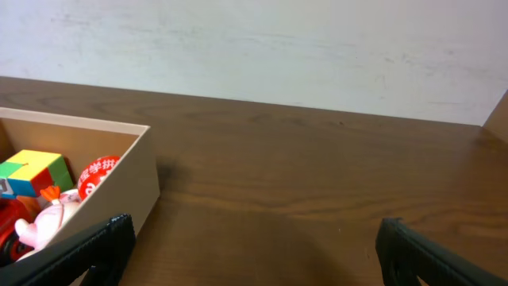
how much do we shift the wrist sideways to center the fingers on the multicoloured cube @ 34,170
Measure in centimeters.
Roughly 24.2 cm left for the multicoloured cube @ 34,170.

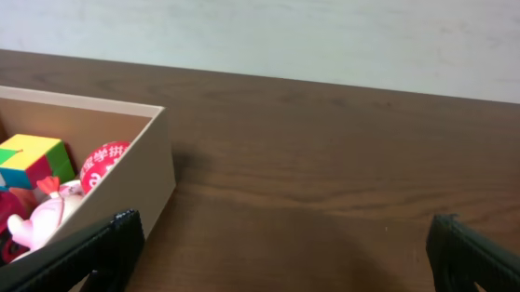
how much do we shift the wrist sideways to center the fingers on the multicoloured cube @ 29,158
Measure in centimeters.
Roughly 24.0 cm left for the multicoloured cube @ 29,158.

